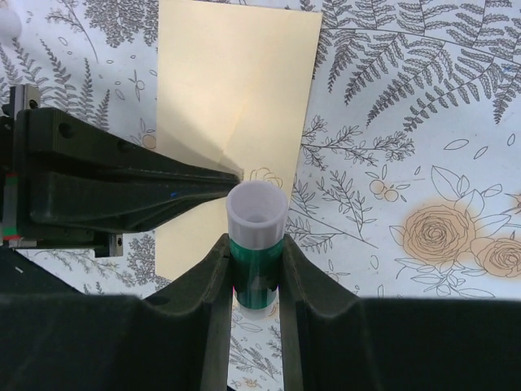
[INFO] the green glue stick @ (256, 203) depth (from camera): 103 millimetres
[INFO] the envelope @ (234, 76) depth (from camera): 210 millimetres
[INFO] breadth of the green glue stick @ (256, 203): 18 millimetres
